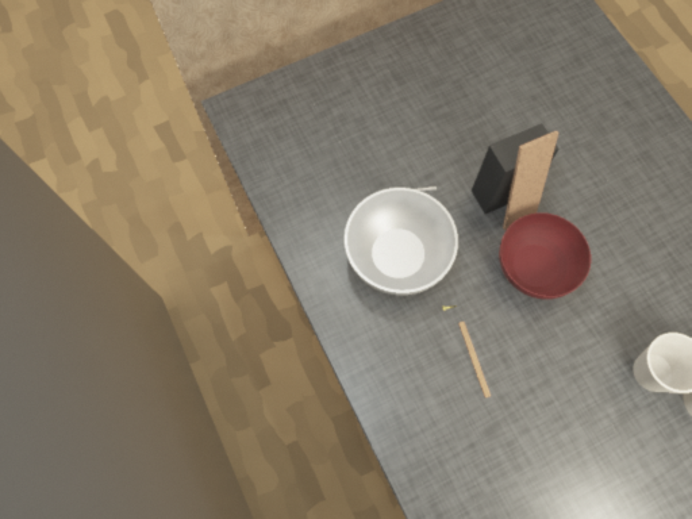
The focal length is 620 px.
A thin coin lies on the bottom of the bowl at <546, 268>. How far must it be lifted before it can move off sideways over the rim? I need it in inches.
2 inches
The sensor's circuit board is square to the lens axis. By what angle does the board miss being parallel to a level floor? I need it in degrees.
20 deg
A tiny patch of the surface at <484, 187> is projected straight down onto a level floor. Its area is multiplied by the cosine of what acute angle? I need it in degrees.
90 deg
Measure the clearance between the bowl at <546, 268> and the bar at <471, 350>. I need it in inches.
4 inches
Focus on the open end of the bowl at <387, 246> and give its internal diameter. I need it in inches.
7 inches
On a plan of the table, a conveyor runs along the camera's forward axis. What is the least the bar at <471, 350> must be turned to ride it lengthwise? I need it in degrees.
14 deg
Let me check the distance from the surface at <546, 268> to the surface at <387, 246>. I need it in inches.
10 inches
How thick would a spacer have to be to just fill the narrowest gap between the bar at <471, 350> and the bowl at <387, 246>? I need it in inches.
3 inches
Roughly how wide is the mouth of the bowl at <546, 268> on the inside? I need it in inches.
5 inches
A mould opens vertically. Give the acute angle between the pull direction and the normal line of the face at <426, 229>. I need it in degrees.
40 deg
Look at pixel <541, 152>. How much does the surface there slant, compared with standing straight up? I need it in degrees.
12 deg
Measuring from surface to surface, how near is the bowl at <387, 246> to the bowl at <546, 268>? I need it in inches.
3 inches
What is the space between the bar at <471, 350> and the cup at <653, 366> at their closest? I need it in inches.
9 inches
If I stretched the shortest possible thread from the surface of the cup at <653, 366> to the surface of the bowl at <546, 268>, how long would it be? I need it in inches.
5 inches
